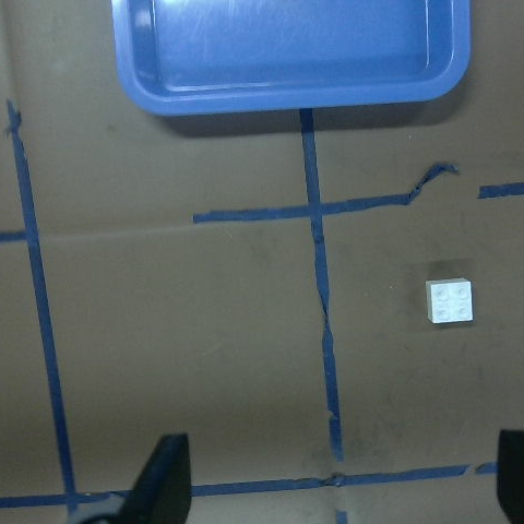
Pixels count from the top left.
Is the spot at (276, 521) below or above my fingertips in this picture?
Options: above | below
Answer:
below
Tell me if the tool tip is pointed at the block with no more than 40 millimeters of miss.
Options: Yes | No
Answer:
No
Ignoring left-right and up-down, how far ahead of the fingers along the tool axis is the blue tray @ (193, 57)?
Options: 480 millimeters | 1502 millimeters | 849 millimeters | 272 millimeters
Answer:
272 millimeters
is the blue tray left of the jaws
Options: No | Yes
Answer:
Yes
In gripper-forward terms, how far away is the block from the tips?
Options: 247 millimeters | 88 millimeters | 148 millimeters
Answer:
247 millimeters
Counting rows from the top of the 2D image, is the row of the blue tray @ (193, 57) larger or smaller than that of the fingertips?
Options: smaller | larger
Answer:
smaller
